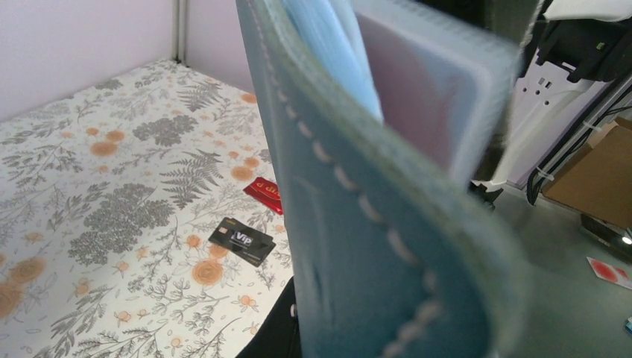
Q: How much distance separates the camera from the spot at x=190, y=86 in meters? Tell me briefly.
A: Around 0.785 m.
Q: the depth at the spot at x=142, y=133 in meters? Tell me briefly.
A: Approximately 0.610 m.
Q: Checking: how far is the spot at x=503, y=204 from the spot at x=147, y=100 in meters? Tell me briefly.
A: Close to 0.851 m.
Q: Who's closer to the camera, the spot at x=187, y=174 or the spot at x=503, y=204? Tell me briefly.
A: The spot at x=187, y=174, by the look of it.
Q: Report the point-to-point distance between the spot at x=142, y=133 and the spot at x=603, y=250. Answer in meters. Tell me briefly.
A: Roughly 1.030 m in a straight line.
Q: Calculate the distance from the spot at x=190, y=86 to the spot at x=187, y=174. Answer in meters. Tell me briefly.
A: Roughly 0.322 m.
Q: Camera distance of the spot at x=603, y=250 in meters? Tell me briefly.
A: 0.735 m or so.
